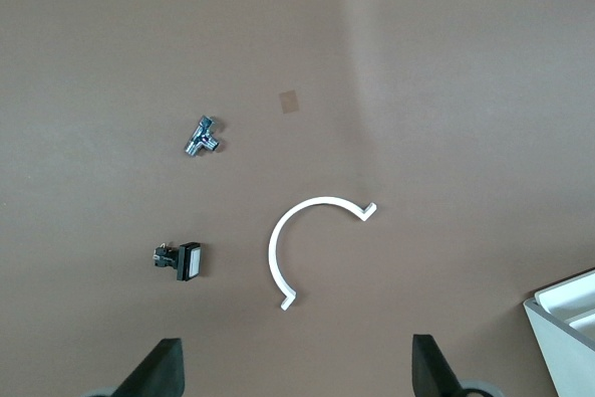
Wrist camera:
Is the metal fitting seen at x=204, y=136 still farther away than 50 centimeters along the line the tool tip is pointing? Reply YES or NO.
NO.
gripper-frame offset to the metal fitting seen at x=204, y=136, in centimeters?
In the end effector's own frame, reaching the metal fitting seen at x=204, y=136 takes a move of 16.0 centimeters to the left, 11.4 centimeters up and 39.7 centimeters forward.
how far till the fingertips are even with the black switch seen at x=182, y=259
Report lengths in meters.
About 0.373 meters, forward only.
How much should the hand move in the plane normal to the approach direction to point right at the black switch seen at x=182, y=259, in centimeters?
To center the black switch seen at x=182, y=259 on the tool axis, the gripper moves 18.9 centimeters to the left and 5.8 centimeters down.
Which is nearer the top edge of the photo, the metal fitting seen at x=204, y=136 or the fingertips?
The metal fitting seen at x=204, y=136 is closer to the top edge than the fingertips.
